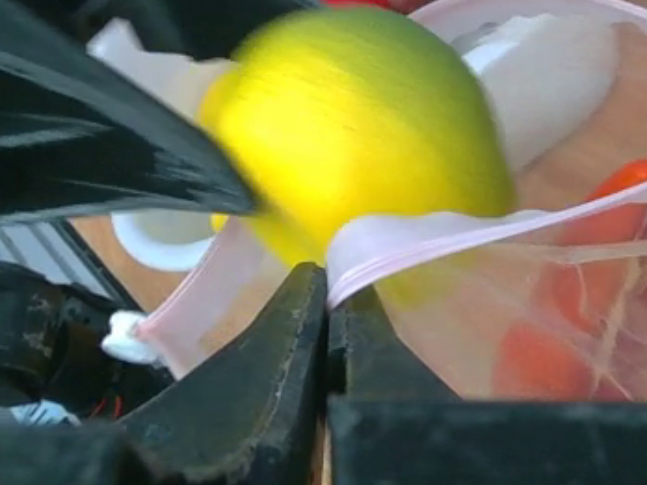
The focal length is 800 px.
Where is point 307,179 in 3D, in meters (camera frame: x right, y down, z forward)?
(-0.003, -0.013, 0.160)

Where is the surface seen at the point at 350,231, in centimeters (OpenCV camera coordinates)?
(0.5, -0.2, 12.9)

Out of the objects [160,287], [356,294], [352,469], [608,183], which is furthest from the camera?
[160,287]

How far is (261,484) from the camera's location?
0.07m

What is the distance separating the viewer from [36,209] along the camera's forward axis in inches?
8.07

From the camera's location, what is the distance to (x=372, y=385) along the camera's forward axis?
0.09 m

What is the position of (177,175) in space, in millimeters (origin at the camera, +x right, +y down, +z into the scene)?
(-32, -15, 179)

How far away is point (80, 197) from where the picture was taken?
0.656 feet

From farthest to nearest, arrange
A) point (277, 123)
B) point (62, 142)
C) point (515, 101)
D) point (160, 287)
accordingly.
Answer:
1. point (160, 287)
2. point (515, 101)
3. point (62, 142)
4. point (277, 123)

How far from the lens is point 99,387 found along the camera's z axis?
1.999 ft

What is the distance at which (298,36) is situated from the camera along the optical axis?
17.3 centimetres

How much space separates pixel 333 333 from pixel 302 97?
64mm

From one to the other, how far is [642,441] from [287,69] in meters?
0.14

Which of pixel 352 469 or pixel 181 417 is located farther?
pixel 181 417

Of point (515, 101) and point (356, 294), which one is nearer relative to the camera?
point (356, 294)

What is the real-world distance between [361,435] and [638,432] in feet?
0.04

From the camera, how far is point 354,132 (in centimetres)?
15.7

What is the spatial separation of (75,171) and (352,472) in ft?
0.58

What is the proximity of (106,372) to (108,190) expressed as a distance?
444 mm

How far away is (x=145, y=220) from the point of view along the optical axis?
0.50m

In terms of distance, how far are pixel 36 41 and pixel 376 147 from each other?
0.07 meters

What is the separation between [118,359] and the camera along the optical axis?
0.62 meters
